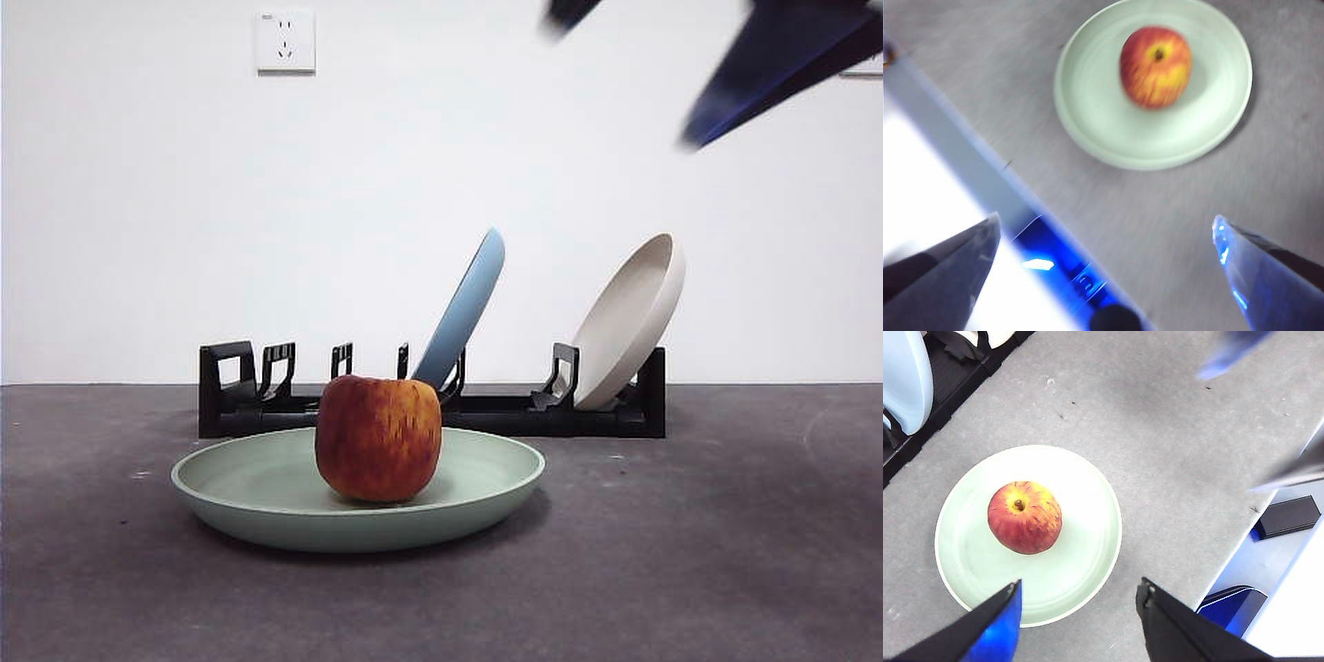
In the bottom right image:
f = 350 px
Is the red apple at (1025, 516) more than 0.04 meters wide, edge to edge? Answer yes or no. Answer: Yes
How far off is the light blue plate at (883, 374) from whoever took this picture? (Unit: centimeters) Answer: 43.1 centimeters
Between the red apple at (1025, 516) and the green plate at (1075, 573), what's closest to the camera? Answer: The red apple
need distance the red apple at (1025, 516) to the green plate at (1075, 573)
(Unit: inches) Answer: 4.0 inches
